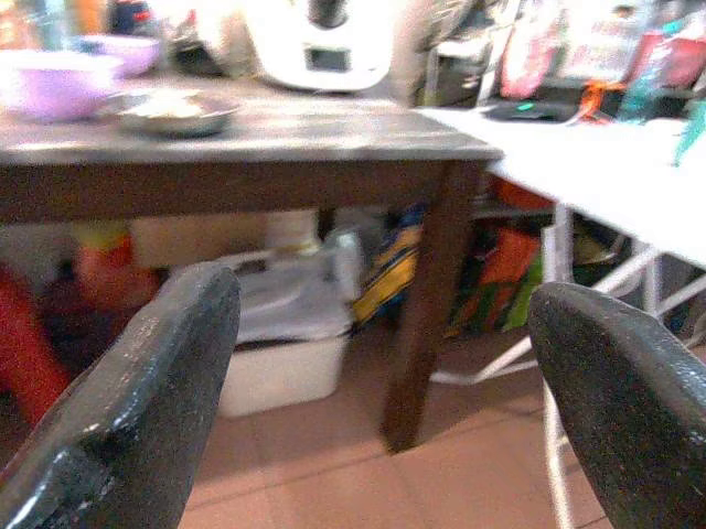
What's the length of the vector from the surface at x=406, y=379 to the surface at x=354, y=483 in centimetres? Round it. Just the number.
26
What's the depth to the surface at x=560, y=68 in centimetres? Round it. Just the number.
105
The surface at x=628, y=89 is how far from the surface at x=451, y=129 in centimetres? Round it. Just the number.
68
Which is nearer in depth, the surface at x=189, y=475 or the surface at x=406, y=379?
surface at x=189, y=475
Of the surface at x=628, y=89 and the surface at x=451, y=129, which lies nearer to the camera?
surface at x=451, y=129
